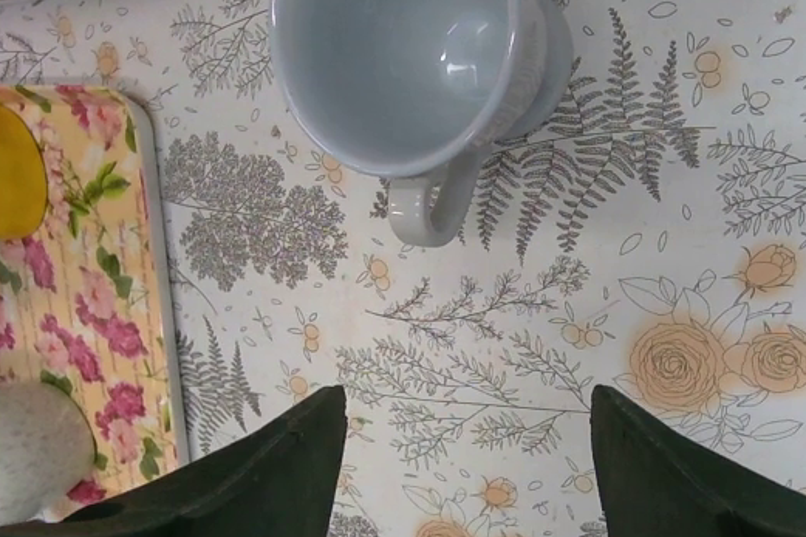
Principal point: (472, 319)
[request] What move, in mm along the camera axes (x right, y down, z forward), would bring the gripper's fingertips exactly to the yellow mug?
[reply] [-291, -121, 231]
